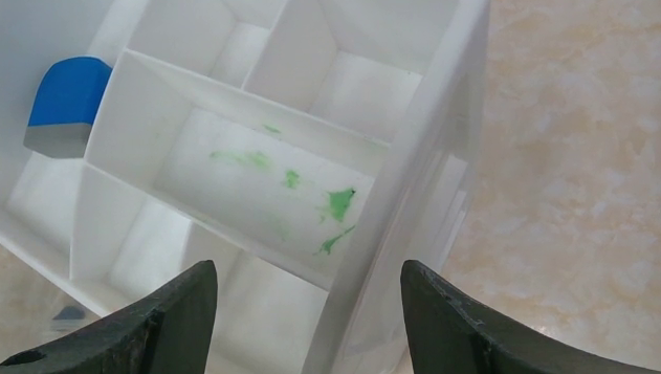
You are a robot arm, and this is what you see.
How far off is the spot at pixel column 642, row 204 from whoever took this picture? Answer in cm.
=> About 35.2 cm from the camera.
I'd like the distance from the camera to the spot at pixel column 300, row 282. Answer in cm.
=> Looks like 19.6 cm.
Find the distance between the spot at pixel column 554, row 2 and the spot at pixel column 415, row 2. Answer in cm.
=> The distance is about 32.6 cm.
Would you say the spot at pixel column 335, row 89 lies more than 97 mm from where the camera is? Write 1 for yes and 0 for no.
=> 1
